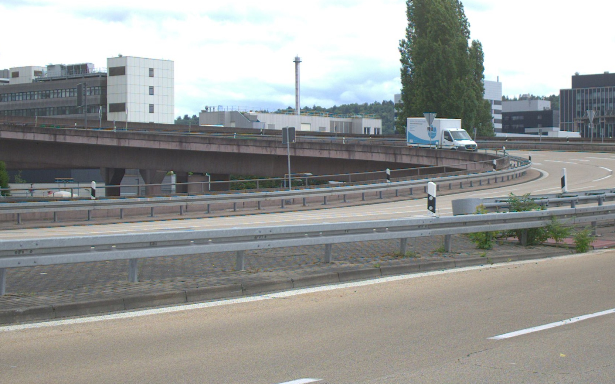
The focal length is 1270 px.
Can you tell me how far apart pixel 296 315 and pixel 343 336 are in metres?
1.67

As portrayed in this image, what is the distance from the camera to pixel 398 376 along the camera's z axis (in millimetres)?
9851

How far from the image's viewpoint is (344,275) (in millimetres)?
17163

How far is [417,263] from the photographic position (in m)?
18.9

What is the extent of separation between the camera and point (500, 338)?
12048 millimetres

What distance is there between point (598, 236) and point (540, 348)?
12.1 m

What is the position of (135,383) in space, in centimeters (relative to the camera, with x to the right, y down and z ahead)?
(-127, 140, 931)

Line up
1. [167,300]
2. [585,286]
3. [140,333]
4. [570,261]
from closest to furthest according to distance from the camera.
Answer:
[140,333] < [167,300] < [585,286] < [570,261]

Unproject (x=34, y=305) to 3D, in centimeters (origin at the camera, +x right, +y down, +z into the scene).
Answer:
(-284, 118, 1316)

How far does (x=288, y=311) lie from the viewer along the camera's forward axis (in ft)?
46.0

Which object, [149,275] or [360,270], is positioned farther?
[360,270]

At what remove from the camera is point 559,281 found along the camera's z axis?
57.2 ft

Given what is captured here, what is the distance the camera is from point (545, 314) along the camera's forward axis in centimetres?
1401

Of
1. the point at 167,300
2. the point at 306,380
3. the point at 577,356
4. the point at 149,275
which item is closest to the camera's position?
the point at 306,380

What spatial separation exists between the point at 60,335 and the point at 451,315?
4.32 meters

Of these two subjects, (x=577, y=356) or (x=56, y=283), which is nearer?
(x=577, y=356)

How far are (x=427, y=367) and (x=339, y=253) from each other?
328 inches

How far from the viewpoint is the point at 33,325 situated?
12.5 metres

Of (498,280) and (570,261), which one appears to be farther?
(570,261)

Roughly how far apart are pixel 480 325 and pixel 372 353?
233 cm

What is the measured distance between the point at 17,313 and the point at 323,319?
3149 mm

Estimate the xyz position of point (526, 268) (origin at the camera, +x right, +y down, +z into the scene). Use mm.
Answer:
(3357, 1171, 19360)

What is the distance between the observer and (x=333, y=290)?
643 inches
